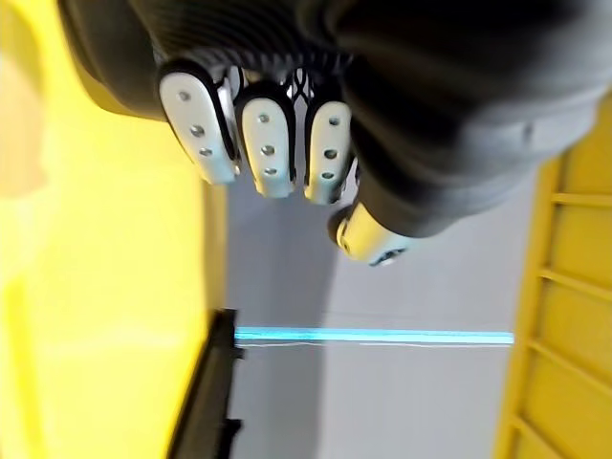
pixel (191, 342) range from camera: 29.1 cm
pixel (585, 27) / pixel (191, 342) distance: 32.8 cm
pixel (585, 27) distance to camera: 3.7 cm
pixel (17, 86) z distance from camera: 9.8 cm
pixel (188, 329) z-depth: 28.5 cm
camera depth of pixel (167, 155): 20.8 cm
